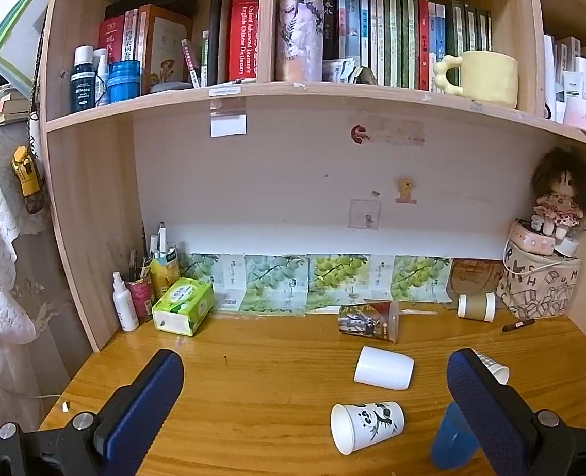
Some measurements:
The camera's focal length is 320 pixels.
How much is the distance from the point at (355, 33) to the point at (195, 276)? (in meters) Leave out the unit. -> 0.659
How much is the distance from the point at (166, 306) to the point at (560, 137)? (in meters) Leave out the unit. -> 1.033
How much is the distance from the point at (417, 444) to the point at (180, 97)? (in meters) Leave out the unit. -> 0.569
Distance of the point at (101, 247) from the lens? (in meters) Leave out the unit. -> 0.572
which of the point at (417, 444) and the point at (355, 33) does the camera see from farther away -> point at (355, 33)
